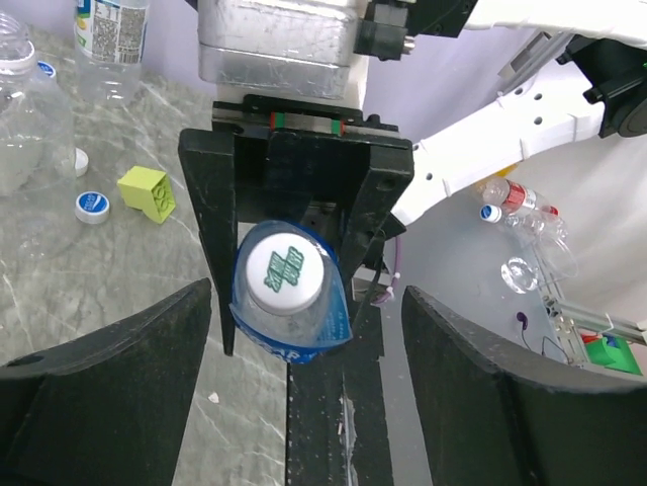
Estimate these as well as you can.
the cap at pixel x=284, y=270 is the destination; in depth from the camera, the blue label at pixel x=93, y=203 goes closer
If the robot picked up the cap at pixel x=284, y=270, it would carry it to the blue label by moving it to the left in the frame.
The answer for where the bottle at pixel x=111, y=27 is vertically in the image relative to the blue label is up.
To be horizontally centred in the photo, the bottle would need to move right.
Increasing the gripper's distance from the yellow-green block at pixel x=145, y=187 requires a lateral move to the right.
